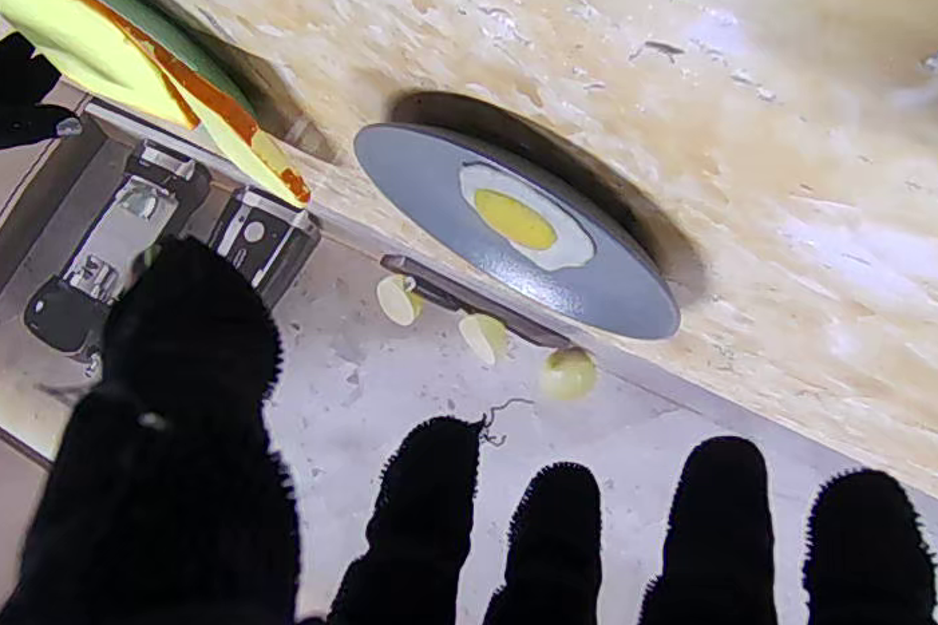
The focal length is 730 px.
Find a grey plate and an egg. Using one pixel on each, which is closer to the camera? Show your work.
Grey plate: at (568, 292), depth: about 41.5 cm
Egg: at (521, 216), depth: about 35.5 cm
Comparison: 35.5 < 41.5
Closer: egg
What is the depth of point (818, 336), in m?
0.322
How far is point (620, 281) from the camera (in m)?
0.356
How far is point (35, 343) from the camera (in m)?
0.677
